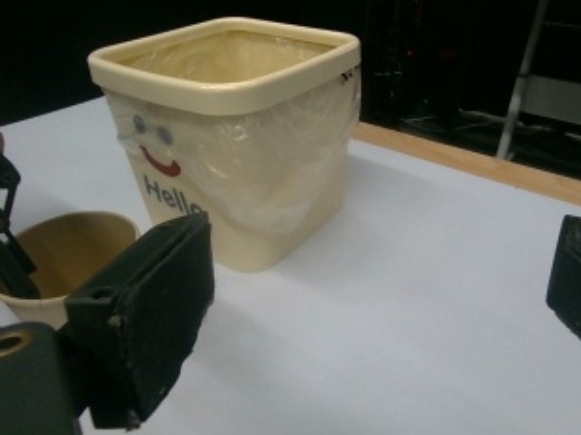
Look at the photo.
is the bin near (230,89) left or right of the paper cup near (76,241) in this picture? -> right
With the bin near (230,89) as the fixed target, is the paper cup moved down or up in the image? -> up
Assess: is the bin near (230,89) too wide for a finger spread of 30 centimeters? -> no
